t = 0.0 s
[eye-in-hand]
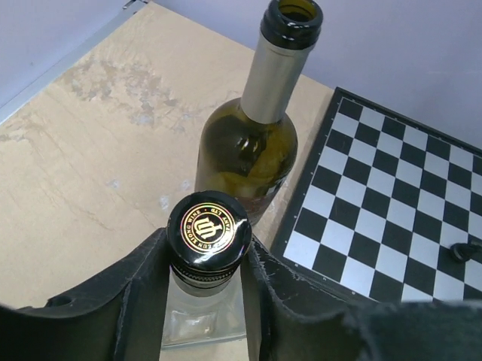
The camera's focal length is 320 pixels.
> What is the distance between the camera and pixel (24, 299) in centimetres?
32.4 cm
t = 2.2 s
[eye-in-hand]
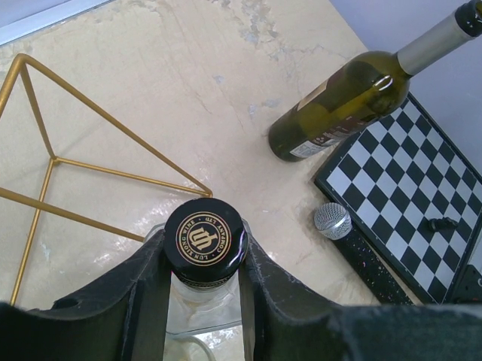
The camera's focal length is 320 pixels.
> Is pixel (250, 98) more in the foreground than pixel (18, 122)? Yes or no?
no
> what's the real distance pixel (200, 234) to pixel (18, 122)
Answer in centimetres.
37.2 cm
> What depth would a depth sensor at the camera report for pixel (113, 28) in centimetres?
45.0 cm
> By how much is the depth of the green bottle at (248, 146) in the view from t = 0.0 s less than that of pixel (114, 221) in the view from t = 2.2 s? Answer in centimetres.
16.6 cm
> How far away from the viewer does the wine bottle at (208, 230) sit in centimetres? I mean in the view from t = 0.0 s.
11.5 cm
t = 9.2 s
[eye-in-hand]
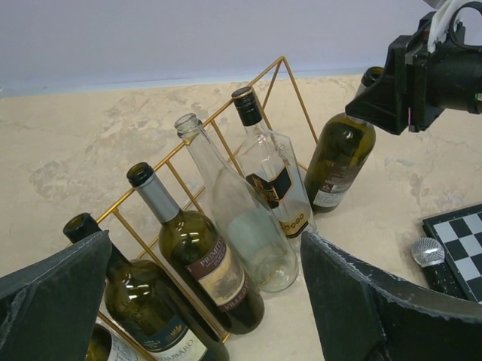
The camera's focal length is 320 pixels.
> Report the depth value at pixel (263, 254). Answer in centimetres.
46.6 cm
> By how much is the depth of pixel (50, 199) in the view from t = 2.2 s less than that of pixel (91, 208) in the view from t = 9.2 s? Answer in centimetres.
18.8 cm
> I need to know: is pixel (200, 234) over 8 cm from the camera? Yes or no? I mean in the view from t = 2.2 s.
yes
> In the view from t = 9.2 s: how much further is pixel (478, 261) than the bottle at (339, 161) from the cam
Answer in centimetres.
13.7 cm
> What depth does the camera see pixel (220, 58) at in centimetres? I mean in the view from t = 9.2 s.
71.8 cm
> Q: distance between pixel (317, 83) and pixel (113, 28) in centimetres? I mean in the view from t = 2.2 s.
34.8 cm
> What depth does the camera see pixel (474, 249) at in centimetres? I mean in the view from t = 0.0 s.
39.9 cm
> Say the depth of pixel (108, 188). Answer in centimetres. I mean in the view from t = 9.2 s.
57.1 cm
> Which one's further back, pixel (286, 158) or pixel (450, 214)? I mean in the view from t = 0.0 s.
pixel (450, 214)
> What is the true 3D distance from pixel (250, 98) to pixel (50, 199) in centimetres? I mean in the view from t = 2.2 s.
32.0 cm
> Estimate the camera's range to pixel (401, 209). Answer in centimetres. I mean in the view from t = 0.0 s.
43.9 cm
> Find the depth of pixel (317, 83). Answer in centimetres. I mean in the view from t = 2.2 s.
58.7 cm
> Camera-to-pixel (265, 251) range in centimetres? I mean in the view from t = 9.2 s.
46.6 cm
